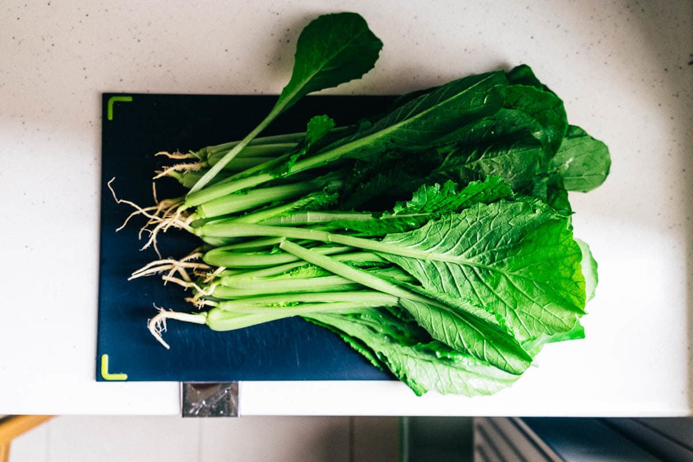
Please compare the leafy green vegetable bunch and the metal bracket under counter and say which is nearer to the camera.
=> The leafy green vegetable bunch.
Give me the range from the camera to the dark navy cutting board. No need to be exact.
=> 47cm.
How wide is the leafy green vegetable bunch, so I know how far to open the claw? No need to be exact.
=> 25cm.
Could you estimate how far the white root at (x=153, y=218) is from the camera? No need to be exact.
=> 45cm.
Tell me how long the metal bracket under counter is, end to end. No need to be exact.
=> 5cm.
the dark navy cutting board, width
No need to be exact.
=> 23cm.
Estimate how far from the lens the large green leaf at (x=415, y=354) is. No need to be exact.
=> 44cm.
